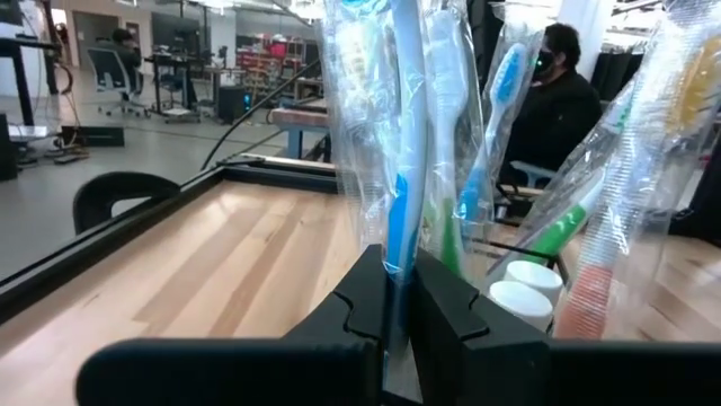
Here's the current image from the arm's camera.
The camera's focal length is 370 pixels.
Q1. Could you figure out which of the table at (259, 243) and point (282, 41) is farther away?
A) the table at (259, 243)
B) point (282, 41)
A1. B

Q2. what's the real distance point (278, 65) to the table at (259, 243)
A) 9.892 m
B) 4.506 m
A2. B

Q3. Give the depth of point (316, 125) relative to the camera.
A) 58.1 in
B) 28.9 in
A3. A

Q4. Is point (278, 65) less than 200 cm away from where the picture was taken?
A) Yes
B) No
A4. B

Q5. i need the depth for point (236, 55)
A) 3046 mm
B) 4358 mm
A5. B

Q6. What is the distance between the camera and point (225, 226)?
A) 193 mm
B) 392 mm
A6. B

